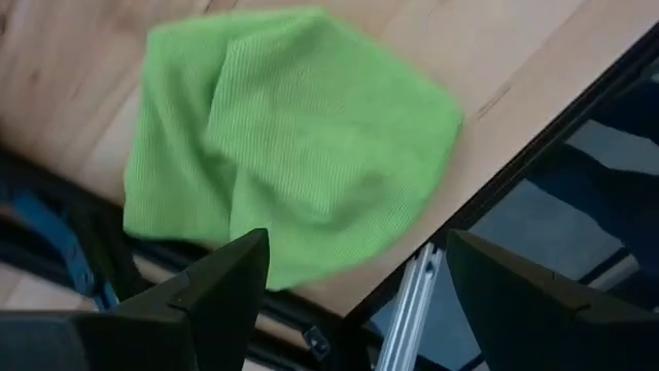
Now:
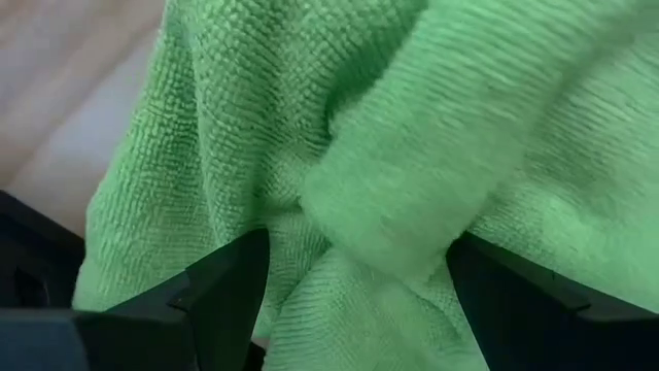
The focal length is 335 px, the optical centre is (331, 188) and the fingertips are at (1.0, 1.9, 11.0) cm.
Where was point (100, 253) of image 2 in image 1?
[134, 193]
